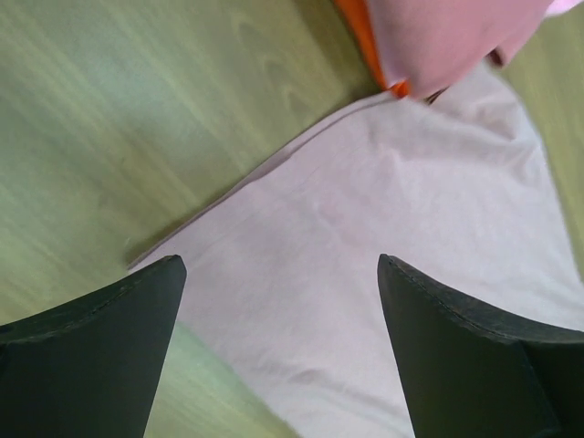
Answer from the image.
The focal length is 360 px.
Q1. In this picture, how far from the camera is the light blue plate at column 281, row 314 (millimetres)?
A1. light blue plate not visible

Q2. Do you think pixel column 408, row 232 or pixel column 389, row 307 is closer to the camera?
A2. pixel column 389, row 307

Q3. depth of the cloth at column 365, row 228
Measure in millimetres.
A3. approximately 280 mm

